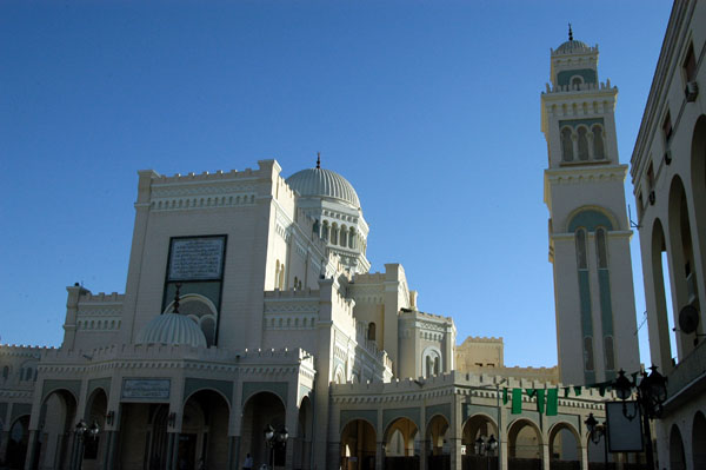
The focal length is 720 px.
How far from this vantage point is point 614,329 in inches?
1801

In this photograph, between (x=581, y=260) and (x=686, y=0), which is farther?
(x=581, y=260)

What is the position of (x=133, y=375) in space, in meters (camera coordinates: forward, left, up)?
(34.47, 10.48, -6.69)

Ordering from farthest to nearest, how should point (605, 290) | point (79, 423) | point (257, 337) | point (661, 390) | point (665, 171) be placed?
point (605, 290)
point (257, 337)
point (79, 423)
point (665, 171)
point (661, 390)

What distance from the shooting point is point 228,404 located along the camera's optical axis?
1383 inches

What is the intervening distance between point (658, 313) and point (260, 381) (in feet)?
61.6

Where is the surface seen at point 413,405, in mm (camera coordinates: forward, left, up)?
(36438, -3060, -8615)

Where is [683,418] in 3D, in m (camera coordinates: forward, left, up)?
(20.66, -9.45, -5.25)

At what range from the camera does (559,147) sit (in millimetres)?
51344

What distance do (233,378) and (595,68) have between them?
35.5m

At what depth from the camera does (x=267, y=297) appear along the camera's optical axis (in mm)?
40250

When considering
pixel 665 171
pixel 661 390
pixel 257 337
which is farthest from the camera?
pixel 257 337

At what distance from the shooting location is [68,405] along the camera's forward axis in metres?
39.9

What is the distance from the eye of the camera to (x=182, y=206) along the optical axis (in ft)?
142

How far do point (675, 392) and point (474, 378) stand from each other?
48.0ft

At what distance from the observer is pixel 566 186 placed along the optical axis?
49.8 m

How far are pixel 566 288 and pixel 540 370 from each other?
13.1 metres

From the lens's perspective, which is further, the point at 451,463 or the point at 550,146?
the point at 550,146

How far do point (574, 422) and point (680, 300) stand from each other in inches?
611

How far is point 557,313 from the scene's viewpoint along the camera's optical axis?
47.7m

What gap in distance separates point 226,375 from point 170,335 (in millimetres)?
3575

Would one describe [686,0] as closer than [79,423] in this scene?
Yes

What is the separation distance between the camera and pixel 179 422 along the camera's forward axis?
1307 inches
